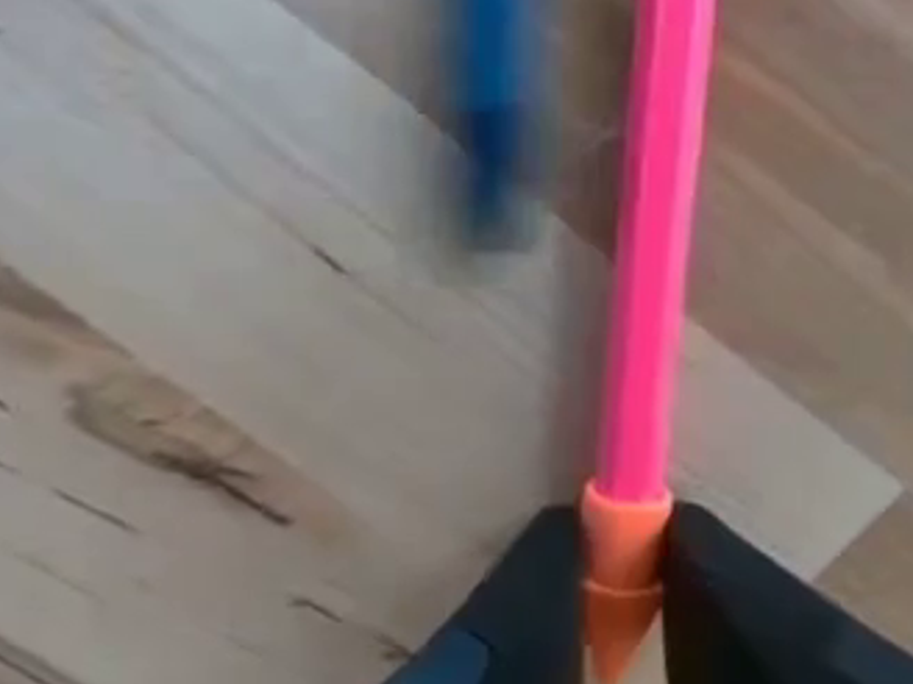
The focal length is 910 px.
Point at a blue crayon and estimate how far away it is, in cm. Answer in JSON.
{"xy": [485, 57], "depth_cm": 9.4}
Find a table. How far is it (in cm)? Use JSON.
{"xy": [57, 307], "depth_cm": 10.6}
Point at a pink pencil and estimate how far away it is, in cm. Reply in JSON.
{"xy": [666, 196], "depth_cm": 9.3}
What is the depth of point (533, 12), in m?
0.093
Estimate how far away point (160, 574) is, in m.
0.118
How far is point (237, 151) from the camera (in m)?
0.099
